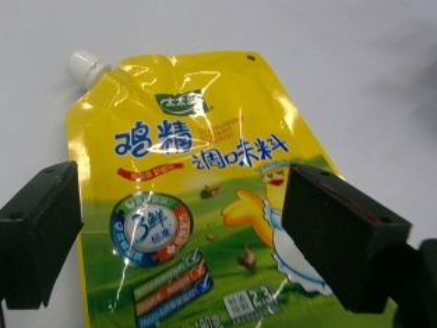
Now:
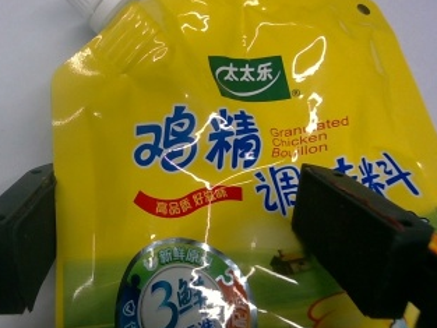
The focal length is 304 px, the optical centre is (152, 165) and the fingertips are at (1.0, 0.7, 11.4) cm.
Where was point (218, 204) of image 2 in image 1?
[169, 172]
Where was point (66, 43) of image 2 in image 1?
[71, 99]
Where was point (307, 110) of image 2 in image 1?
[219, 116]
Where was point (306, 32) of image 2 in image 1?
[214, 75]
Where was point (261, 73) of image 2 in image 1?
[189, 100]
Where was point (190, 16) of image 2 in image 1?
[141, 75]
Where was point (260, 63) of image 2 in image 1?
[187, 94]
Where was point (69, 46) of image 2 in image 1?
[72, 100]
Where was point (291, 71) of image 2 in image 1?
[207, 97]
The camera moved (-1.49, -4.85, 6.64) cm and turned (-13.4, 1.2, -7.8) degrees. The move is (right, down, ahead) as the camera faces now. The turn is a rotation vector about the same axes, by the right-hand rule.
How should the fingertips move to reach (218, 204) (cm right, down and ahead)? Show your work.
Same point in image 1: (169, 172)
Lens distortion: small
Corrected for the turn = (169, 172) rotated by (13.4, -1.2, 7.8) degrees = (167, 102)
Disparity in y = 102 - 204 = -102 px
Pixels from centre = 102 - 165 = -63 px
Depth = (focal length * move down - pixels from centre * move ahead) / disparity = (304 * (-4.85) - (-63) * 6.64) / (-102) = (-1474.4 - (-418.32)) / (-102) = -1056.08 / (-102) = 10.4 cm
Right of the camera = (x - centre x) * depth / focal length = (218 - 152) * 10.4 / 304 = 2.3 cm
Down from the camera = (y - centre y) * depth / focal length = (204 - 165) * 10.4 / 304 = 1.3 cm
Offset = (right, down, depth) - fingertips = (2.3, 1.3, 10.4) - (1.0, 0.7, 11.4) = (1.3, 0.6, -1.0) cm
Is that point where the fingertips would close? yes
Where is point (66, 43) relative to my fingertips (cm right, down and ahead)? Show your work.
Same point in image 1: (71, 99)
Lens distortion: small
Corrected for the turn = (71, 99) rotated by (13.4, -1.2, 7.8) degrees = (72, 6)
Disparity in y = 6 - 43 = -37 px
Pixels from centre = 6 - 165 = -159 px
Depth = (focal length * move down - pixels from centre * move ahead) / disparity = (304 * (-4.85) - (-159) * 6.64) / (-37) = (-1474.4 - (-1055.76)) / (-37) = -418.64 / (-37) = 11.3 cm
Right of the camera = (x - centre x) * depth / focal length = (66 - 152) * 11.3 / 304 = -3.2 cm
Down from the camera = (y - centre y) * depth / focal length = (43 - 165) * 11.3 / 304 = -4.5 cm
Offset = (right, down, depth) - fingertips = (-3.2, -4.5, 11.3) - (1.0, 0.7, 11.4) = (-4.2, -5.2, -0.1) cm
Is that point where the fingertips would close? no
